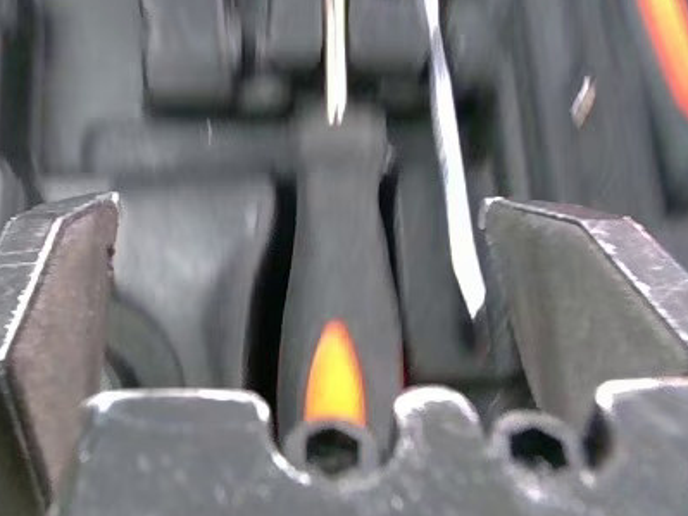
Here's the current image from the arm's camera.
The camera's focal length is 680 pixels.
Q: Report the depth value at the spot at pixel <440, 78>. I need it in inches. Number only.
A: 6
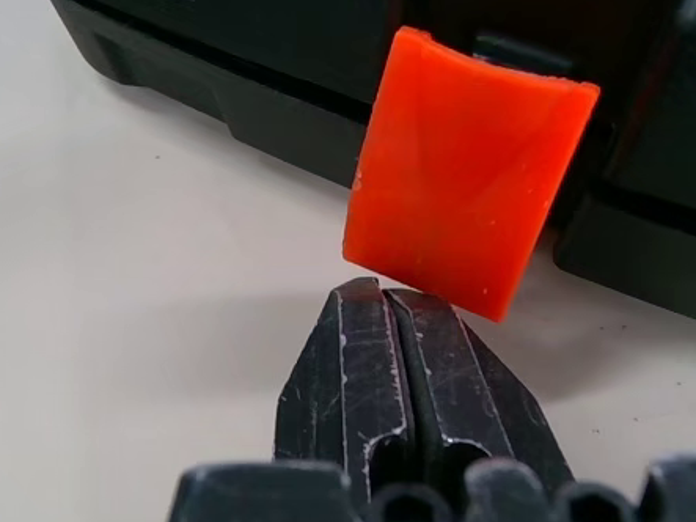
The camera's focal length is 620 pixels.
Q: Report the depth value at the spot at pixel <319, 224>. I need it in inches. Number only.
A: 5
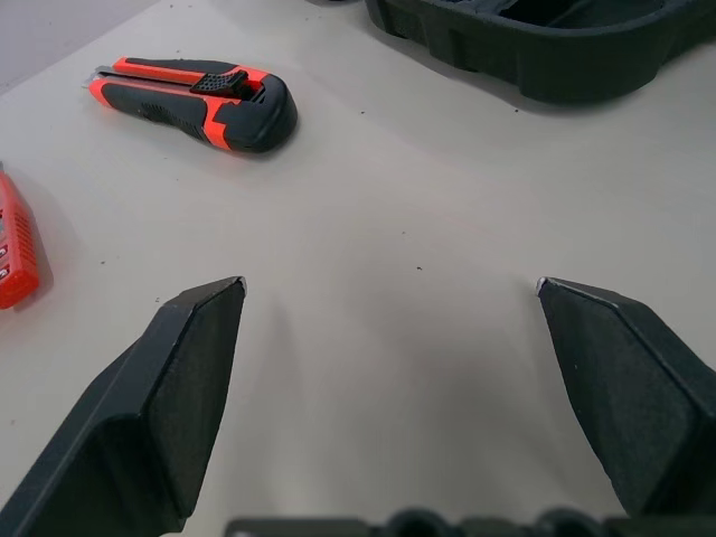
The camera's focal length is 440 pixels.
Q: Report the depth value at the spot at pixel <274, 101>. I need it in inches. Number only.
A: 7
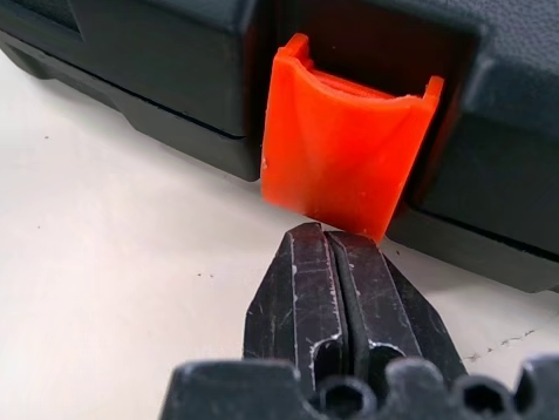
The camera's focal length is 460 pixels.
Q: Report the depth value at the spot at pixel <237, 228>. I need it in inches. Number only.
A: 5
